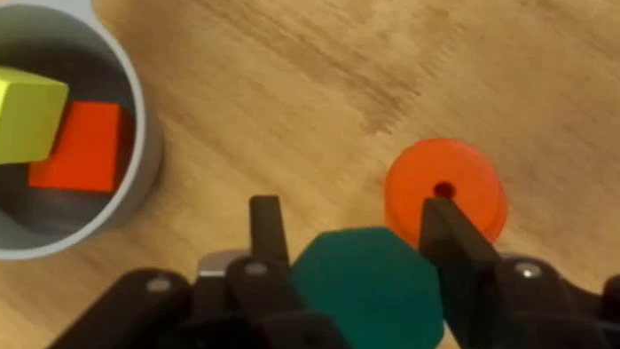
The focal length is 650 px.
I'd like the distance from the camera to the green block @ (372, 297).

157 mm

I'd like the distance from the camera to the yellow block @ (3, 113).

202 mm

I'd like the distance from the camera to the red block @ (80, 151).

229 mm

